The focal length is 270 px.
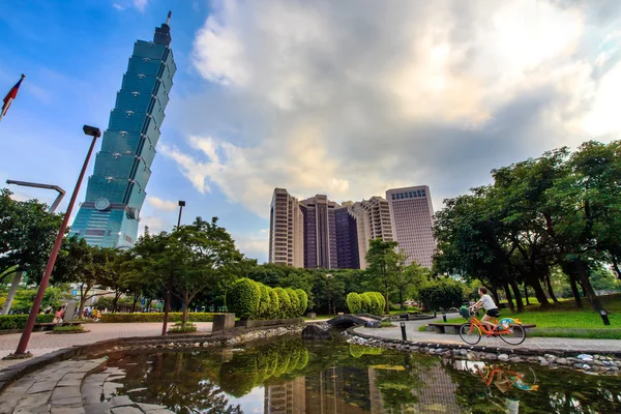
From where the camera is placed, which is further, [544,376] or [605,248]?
[605,248]

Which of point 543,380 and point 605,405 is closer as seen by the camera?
point 605,405

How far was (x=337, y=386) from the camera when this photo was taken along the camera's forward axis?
21.3ft

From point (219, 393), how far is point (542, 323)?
17.2 m

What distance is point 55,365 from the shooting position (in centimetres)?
671

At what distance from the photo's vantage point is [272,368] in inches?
348

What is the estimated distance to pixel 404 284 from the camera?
3441cm

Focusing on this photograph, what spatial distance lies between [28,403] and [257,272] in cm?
4644

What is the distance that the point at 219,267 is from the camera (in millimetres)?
16375

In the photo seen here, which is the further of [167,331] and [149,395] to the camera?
[167,331]

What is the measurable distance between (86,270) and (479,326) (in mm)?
30087

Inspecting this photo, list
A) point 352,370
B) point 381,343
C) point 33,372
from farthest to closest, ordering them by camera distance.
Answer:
point 381,343 > point 352,370 > point 33,372

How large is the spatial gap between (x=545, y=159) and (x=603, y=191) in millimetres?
4008

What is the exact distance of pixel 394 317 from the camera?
102ft

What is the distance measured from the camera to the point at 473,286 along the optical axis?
58.5m

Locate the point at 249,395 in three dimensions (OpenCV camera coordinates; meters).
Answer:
(-1.35, 4.20, 6.05)

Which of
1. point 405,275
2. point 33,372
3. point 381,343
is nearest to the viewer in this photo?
point 33,372

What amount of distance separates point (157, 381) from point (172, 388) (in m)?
0.91

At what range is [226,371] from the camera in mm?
8414

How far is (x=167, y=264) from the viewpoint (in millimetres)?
14445

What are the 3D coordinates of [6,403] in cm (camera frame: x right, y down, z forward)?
(-452, 292, 405)

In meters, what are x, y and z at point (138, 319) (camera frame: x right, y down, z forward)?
(-18.34, 11.95, 28.95)

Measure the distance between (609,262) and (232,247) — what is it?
94.6 feet
